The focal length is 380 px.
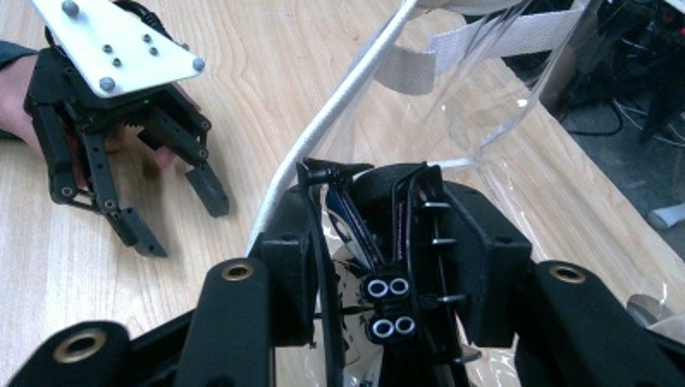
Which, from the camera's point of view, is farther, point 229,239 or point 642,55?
point 642,55

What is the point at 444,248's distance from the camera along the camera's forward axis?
0.089 meters

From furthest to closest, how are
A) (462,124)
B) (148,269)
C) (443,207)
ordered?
(462,124) > (148,269) > (443,207)

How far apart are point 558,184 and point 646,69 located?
5.059ft

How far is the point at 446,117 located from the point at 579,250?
18.7cm

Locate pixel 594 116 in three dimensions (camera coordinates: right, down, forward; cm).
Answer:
(110.4, -33.9, 163.0)

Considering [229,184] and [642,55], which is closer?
[229,184]

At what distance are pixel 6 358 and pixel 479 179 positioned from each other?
38.1 cm

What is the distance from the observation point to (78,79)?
21.0cm

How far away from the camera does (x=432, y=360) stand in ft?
0.262

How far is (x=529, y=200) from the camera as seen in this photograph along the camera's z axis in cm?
36.8

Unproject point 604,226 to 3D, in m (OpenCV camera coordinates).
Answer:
(0.260, 0.032, 0.368)

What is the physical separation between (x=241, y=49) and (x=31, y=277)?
298 millimetres

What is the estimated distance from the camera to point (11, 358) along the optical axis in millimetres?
213

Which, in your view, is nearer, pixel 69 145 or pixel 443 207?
pixel 443 207

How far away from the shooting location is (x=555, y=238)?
0.346 m

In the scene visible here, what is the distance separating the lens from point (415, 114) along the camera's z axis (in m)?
0.413

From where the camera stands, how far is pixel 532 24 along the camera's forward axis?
0.794ft

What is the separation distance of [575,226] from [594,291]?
0.345 metres

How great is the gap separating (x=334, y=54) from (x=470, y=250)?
414 millimetres

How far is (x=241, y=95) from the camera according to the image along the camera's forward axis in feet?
1.239

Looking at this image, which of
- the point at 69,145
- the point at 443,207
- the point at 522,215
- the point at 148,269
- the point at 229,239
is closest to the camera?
the point at 443,207

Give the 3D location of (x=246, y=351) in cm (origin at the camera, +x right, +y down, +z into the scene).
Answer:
(-1.4, 2.3, 5.4)
